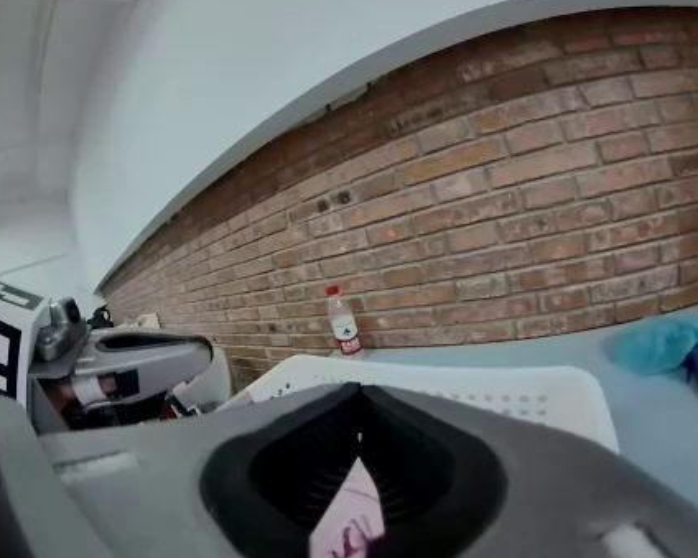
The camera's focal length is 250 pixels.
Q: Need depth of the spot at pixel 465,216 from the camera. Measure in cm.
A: About 50.7 cm.
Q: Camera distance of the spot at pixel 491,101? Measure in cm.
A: About 39.7 cm.
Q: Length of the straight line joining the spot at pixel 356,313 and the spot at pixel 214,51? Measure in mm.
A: About 866 mm.
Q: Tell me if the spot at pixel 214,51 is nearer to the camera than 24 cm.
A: No.
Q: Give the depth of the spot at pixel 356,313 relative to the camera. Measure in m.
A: About 0.731 m.
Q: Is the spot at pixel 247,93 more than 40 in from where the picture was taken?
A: No.
